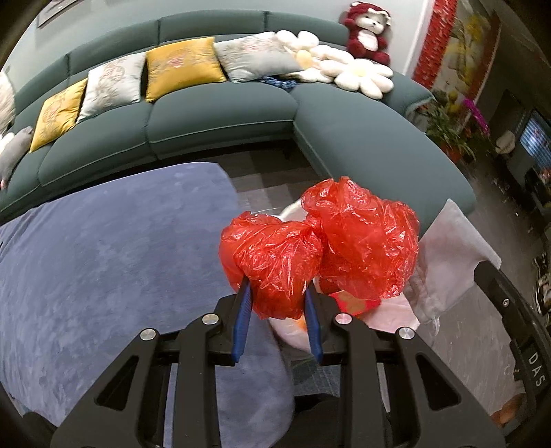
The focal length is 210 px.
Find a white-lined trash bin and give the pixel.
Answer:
(395, 310)

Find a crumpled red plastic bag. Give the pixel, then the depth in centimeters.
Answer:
[320, 247], 11.5 centimeters

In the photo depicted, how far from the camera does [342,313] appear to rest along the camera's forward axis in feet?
0.258

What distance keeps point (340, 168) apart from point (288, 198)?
0.402 meters

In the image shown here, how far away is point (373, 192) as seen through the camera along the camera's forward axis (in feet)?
1.915

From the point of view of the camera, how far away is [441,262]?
13.8 cm

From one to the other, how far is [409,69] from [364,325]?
1.891 m

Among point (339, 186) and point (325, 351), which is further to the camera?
point (339, 186)

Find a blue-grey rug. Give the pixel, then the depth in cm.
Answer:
[103,258], 29.9 cm

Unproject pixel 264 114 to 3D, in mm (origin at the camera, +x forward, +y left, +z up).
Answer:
(861, 52, 489)

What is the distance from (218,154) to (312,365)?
1.136 m

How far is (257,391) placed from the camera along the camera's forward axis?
0.220m

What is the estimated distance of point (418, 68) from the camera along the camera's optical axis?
3.489ft

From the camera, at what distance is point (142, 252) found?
1.057ft

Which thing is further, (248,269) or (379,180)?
(379,180)

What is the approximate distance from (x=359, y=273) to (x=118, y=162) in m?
1.029

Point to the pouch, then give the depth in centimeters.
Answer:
(451, 262), 12.9 centimeters

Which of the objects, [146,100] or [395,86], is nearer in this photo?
[146,100]

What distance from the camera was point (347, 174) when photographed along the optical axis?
649 millimetres

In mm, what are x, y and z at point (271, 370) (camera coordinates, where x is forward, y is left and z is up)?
(241, 6, -201)

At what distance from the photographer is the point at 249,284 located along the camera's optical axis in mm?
107
